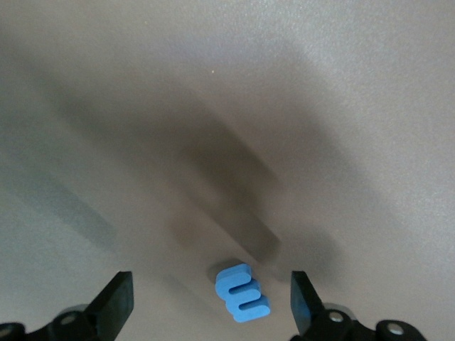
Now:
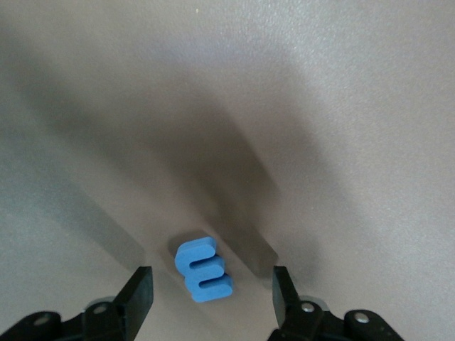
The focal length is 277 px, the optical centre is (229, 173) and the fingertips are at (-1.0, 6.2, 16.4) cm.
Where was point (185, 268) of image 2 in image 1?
[225, 293]
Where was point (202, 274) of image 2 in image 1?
[241, 298]
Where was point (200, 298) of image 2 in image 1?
[241, 318]
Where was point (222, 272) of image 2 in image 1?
[259, 294]
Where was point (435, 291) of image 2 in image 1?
out of view
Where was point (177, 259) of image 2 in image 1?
[217, 286]
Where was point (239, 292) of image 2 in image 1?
[277, 310]
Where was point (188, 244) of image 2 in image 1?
[226, 272]
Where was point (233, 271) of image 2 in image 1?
[268, 291]
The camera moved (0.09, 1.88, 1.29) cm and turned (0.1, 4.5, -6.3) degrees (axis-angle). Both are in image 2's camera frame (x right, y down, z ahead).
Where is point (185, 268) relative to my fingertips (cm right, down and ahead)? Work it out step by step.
Match in image 1: (225, 293)
Lens distortion: small
Without the rotation = (225, 293) rotated by (-0.1, -4.5, 6.3) degrees = (190, 292)
Parallax in y = 292 - 268 = 24 px
Pixels from centre = 292 - 173 = 119 px
Depth = (focal length · move down - pixels from centre · move ahead) / parallax = (277 · 1.88 - 119 · 1.29) / 24 = (520.76 - 153.51) / 24 = 367.25 / 24 = 15.3 cm
Right of the camera = (x - centre x) · depth / focal length = (185 - 229) · 15.3 / 277 = -2.4 cm
Down from the camera = (y - centre y) · depth / focal length = (268 - 173) · 15.3 / 277 = 5.2 cm
From the fingertips = (right, down, depth) - fingertips = (-2.4, 5.2, 15.3) - (-1.0, 6.2, 16.4) = (-1.4, -1.0, -1.1) cm
Between the fingers? maybe
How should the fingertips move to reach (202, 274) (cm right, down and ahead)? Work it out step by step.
Match in image 1: (241, 298)
Lens distortion: small
Without the rotation = (241, 298) rotated by (-0.1, -4.5, 6.3) degrees = (205, 298)
Parallax in y = 298 - 274 = 24 px
Pixels from centre = 298 - 173 = 125 px
Depth = (focal length · move down - pixels from centre · move ahead) / parallax = (277 · 1.88 - 125 · 1.29) / 24 = (520.76 - 161.25) / 24 = 359.51 / 24 = 15.0 cm
Right of the camera = (x - centre x) · depth / focal length = (202 - 229) · 15.0 / 277 = -1.5 cm
Down from the camera = (y - centre y) · depth / focal length = (274 - 173) · 15.0 / 277 = 5.5 cm
From the fingertips = (right, down, depth) - fingertips = (-1.5, 5.5, 15.0) - (-1.0, 6.2, 16.4) = (-0.5, -0.7, -1.4) cm
Between the fingers? yes
